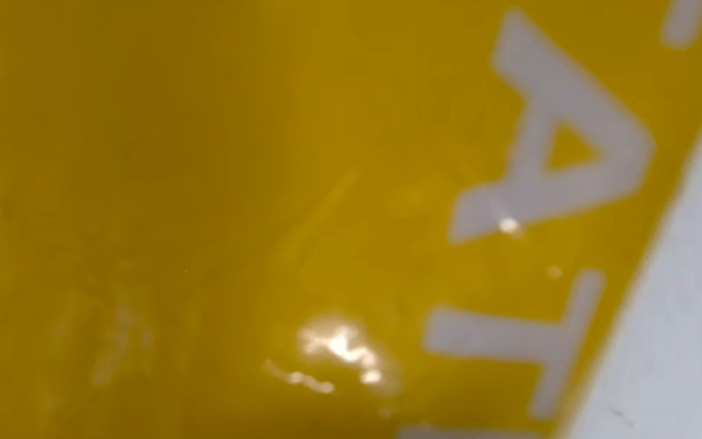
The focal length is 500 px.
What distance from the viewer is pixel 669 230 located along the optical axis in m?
0.092

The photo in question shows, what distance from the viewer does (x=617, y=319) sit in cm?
9.4

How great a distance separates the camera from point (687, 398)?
0.100m

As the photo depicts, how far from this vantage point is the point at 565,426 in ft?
0.316

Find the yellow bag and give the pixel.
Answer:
(231, 248)

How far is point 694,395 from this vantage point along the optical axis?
10.0 cm

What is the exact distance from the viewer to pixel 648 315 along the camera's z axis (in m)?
0.095

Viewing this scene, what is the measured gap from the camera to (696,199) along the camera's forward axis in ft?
0.302

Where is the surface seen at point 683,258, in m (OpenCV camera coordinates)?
(0.050, 0.007, 0.094)

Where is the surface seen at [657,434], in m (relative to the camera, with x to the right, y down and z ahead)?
(0.052, 0.037, 0.101)

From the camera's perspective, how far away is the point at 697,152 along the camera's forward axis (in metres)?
0.090
